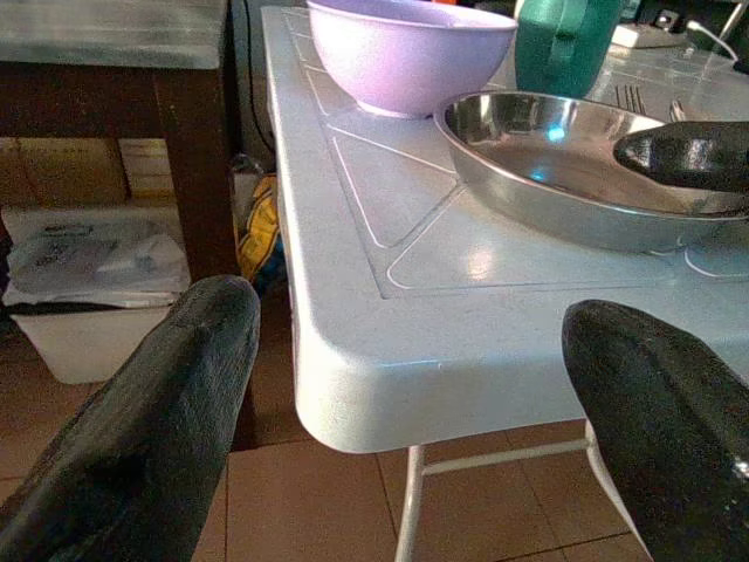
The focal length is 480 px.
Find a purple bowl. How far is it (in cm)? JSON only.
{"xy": [404, 55], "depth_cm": 28.7}
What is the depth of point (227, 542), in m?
0.782
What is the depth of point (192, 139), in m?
0.520
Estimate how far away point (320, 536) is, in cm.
80.0
